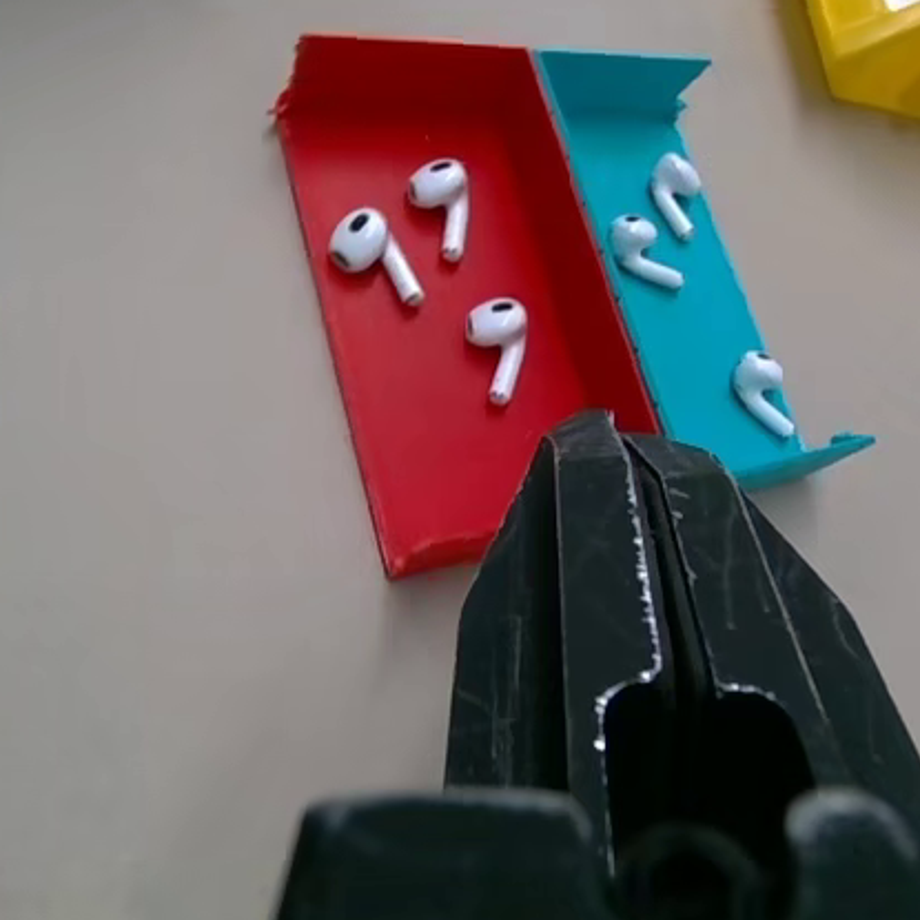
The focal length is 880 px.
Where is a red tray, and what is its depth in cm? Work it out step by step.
Location: (371, 109)
Edges: (323, 316), (592, 247)
Size in pixels = √((592 - 323)² + (316 - 247)²) = 278 px
Actual size ≈ 7.8 cm
Distance = focal length · actual size / size in pixels = 880 · 7.8 / 278 = 24.7 cm
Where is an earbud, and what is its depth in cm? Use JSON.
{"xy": [360, 242], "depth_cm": 24.0}
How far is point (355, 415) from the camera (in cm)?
23.1
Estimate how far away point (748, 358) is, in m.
0.28
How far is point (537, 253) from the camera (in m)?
0.27
